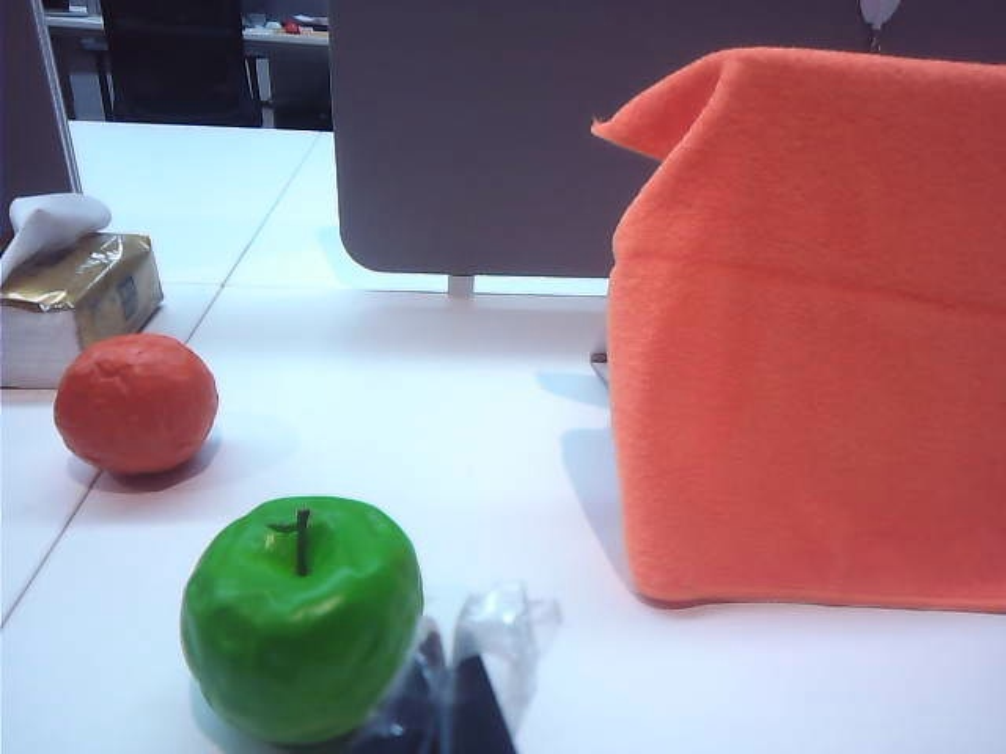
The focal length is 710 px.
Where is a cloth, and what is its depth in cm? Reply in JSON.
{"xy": [818, 362], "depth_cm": 31.9}
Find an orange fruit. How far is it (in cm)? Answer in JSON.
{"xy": [135, 402], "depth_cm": 34.1}
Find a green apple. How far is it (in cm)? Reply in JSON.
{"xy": [301, 621], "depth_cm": 21.6}
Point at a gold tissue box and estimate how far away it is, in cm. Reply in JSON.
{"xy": [79, 289], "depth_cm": 43.9}
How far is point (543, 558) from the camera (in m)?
0.34
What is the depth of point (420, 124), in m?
0.55
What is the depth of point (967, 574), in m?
0.34
